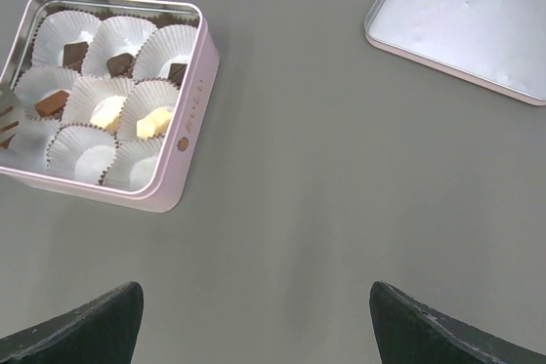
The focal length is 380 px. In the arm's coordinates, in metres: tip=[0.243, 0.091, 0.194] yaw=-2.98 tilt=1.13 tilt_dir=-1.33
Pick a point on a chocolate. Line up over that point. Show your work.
Chocolate: at (118, 65)
Spot straight below the gripper: (292, 314)
Gap right in the picture: about -0.167 m
Gap up in the picture: about 0.239 m
Picture right, in the arm's axes = (cos(yaw), sin(yaw)) = (cos(-2.98), sin(-2.98)) = (-0.987, -0.161)
Picture up, in the arm's axes = (-sin(yaw), cos(yaw)) = (0.161, -0.987)
Move = gap right * picture right + gap up * picture up = -0.167 * (-0.987, -0.161) + 0.239 * (0.161, -0.987) = (0.203, -0.209) m
Target = tip + move = (0.243, 0.091) + (0.203, -0.209) = (0.446, -0.118) m
Length of the move = sqrt(0.203^2 + (-0.209)^2) = 0.291 m
Lined up before the move (within 0.02 m)? 0.291 >= 0.02, so no
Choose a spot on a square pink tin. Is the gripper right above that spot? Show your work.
Square pink tin: at (161, 194)
Spot straight below the gripper: (292, 314)
Gap right in the picture: about -0.107 m
Gap up in the picture: about 0.097 m
Picture right, in the arm's axes = (cos(yaw), sin(yaw)) = (cos(-2.98), sin(-2.98)) = (-0.987, -0.161)
Picture up, in the arm's axes = (-sin(yaw), cos(yaw)) = (0.161, -0.987)
Move = gap right * picture right + gap up * picture up = -0.107 * (-0.987, -0.161) + 0.097 * (0.161, -0.987) = (0.121, -0.079) m
Target = tip + move = (0.243, 0.091) + (0.121, -0.079) = (0.364, 0.012) m
Length of the move = sqrt(0.121^2 + (-0.079)^2) = 0.145 m
Lined up (within 0.02 m)? 0.145 >= 0.02, so no
